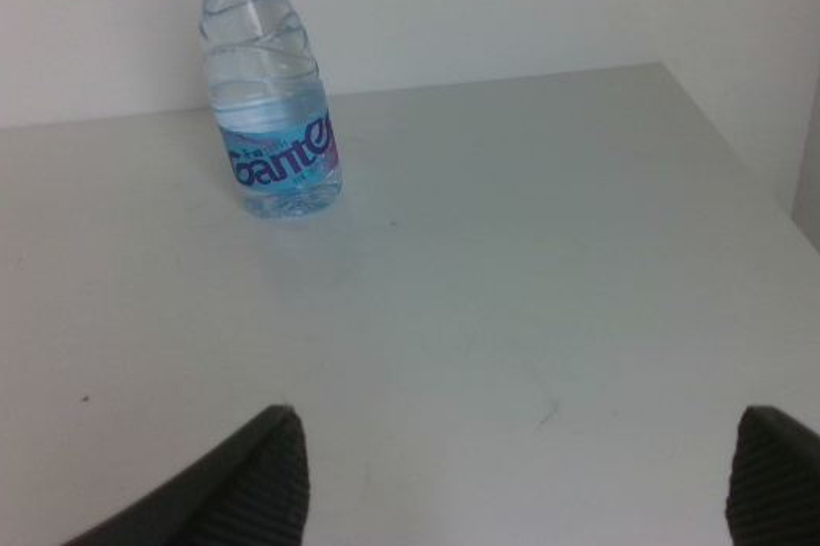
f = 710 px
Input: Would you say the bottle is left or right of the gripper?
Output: left
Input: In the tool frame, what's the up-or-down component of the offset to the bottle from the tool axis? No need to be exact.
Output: 4 centimetres up
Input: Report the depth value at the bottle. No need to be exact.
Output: 41 centimetres
